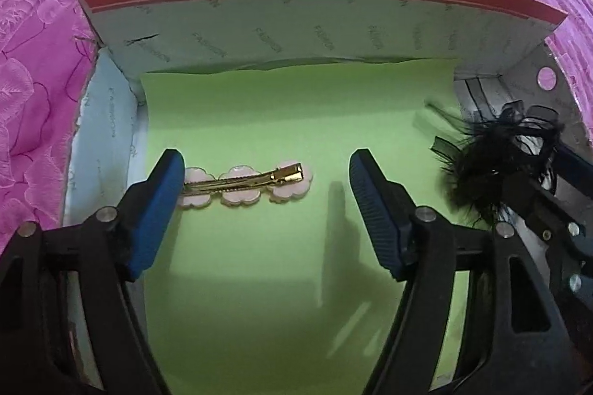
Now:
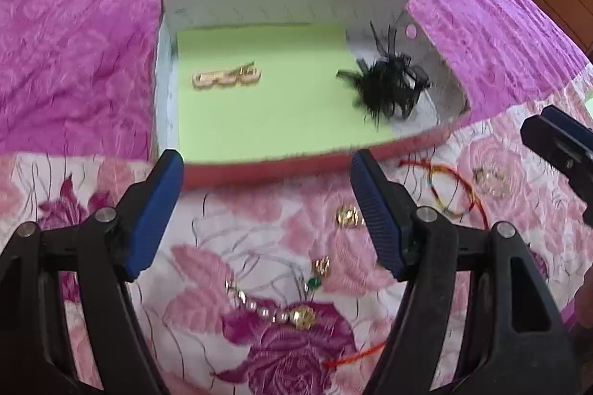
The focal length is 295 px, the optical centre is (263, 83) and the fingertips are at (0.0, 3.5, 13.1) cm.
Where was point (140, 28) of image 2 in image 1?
[86, 56]
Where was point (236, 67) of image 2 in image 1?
[262, 169]
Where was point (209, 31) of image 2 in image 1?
[209, 76]
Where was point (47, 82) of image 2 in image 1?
out of view
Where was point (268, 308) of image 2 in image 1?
out of view
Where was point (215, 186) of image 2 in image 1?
out of view
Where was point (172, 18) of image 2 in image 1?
[124, 53]
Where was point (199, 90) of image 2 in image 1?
[188, 209]
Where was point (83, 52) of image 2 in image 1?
out of view
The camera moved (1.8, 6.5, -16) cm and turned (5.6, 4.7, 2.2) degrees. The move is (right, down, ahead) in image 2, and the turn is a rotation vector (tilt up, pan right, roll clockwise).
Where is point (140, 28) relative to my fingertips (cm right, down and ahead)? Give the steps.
Same point in image 1: (86, 56)
Lens distortion: large, but it mostly cancels out here
Corrected for the turn = (86, 56) rotated by (-5.6, -4.7, -2.2) degrees = (52, 92)
Disparity in x = 52 - 140 = -88 px
Pixels from centre = 52 - 263 = -211 px
Depth = (focal length · move right - pixels from centre · move ahead) / disparity = (295 · 1.8 - (-211) · (-16)) / (-88) = (531 - 3376) / (-88) = -2845 / (-88) = 32.3 cm
Right of the camera ≈ -14.6 cm
Down from the camera ≈ -6.6 cm
From the fingertips = (right, down, depth) - fingertips = (-14.6, -6.6, 32.3) - (0.0, 3.5, 13.1) = (-14.6, -10.1, 19.2) cm
Between the fingers? no
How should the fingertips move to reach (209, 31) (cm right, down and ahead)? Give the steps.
Same point in image 1: (209, 76)
Lens distortion: small
Corrected for the turn = (209, 76) rotated by (-5.6, -4.7, -2.2) degrees = (184, 108)
Disparity in y = 108 - 31 = 77 px
Pixels from centre = 108 - 83 = 25 px
Depth = (focal length · move down - pixels from centre · move ahead) / disparity = (295 · 6.5 - 25 · (-16)) / 77 = (1917.5 - (-400)) / 77 = 2317.5 / 77 = 30.1 cm
Right of the camera ≈ -5.7 cm
Down from the camera ≈ -5.4 cm
From the fingertips = (right, down, depth) - fingertips = (-5.7, -5.4, 30.1) - (0.0, 3.5, 13.1) = (-5.7, -8.9, 17.0) cm
Between the fingers? no
